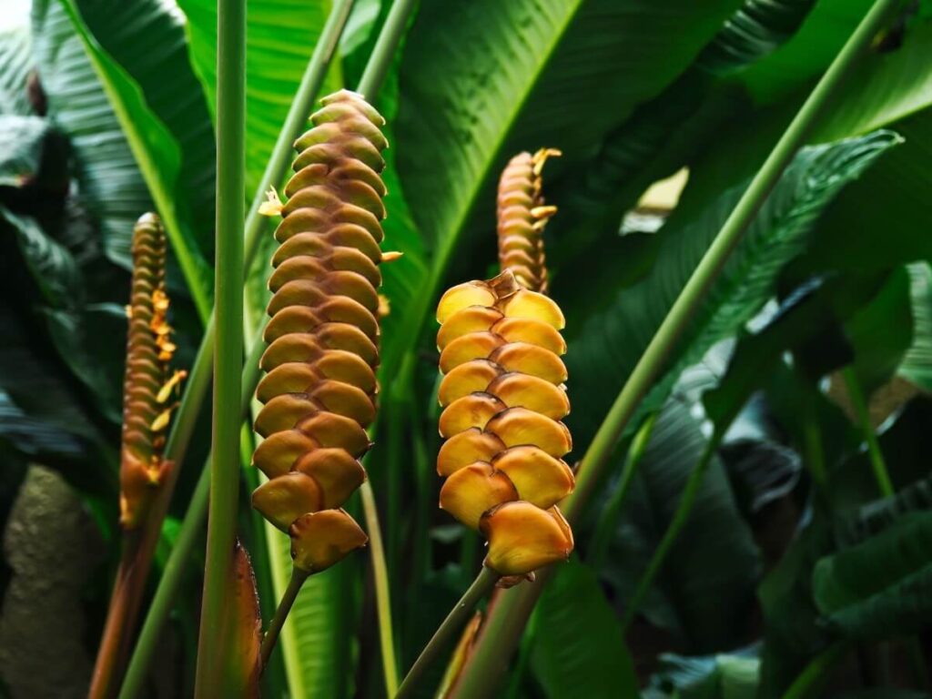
[INFO] camera depth of the banana-like leaf located at (727, 297): 74.0 cm
[INFO] distance camera to the green stem located at (670, 533): 96.9 cm
[INFO] the spot at pixel (150, 349) depth value: 59.3 cm
[INFO] d(the banana-like leaf located at (727, 297), the green stem located at (670, 533)): 27.6 cm
[INFO] depth at the spot at pixel (119, 278): 100.2 cm
[INFO] nearer of the spot at pixel (329, 255) and the spot at pixel (616, 319): The spot at pixel (329, 255)
